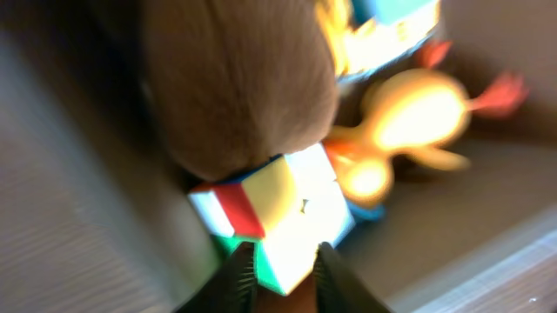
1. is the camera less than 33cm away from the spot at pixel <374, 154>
yes
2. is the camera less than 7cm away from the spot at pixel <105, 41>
no
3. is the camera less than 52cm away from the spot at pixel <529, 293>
yes
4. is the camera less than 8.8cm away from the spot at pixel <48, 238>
no
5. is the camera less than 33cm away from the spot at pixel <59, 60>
yes
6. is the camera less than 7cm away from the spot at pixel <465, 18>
no
